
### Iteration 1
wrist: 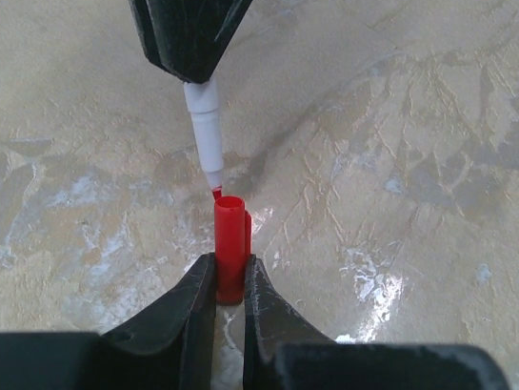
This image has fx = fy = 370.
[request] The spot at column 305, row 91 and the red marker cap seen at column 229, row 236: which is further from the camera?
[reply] spot at column 305, row 91

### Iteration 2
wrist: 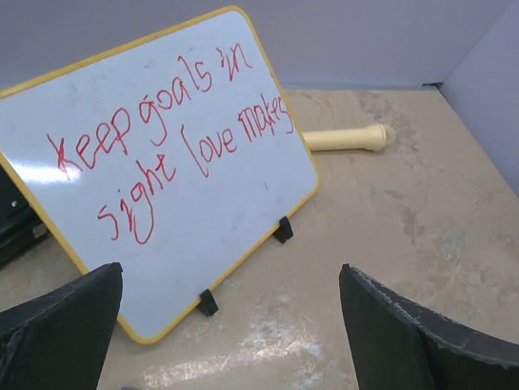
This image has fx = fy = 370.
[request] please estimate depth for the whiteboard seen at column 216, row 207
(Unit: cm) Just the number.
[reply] 45
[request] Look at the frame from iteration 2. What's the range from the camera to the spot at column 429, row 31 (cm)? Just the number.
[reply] 76
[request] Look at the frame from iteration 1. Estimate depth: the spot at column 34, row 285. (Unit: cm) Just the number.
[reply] 15
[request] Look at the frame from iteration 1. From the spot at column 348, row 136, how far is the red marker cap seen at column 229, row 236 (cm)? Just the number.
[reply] 9
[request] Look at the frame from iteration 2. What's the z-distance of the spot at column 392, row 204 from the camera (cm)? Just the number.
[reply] 63
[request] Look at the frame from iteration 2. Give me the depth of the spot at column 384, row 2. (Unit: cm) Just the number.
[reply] 67
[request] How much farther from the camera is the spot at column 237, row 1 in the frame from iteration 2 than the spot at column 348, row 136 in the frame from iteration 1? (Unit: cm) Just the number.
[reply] 39
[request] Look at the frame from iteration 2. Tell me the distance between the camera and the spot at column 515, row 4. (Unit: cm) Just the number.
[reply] 76
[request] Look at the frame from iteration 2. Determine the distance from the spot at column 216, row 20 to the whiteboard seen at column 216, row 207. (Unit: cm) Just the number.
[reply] 23
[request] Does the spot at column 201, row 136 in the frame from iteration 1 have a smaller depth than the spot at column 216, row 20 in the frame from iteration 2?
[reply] Yes
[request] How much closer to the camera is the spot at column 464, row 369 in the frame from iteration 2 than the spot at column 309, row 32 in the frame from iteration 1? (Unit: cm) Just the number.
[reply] 15
